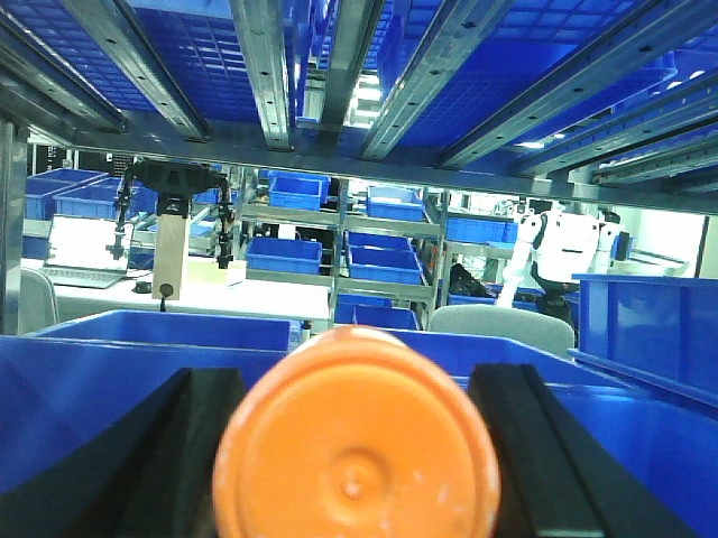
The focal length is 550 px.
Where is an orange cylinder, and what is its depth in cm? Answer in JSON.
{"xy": [357, 460], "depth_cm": 8.9}
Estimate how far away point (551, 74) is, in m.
0.54
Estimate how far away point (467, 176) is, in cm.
100.0
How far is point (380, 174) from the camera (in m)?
1.00
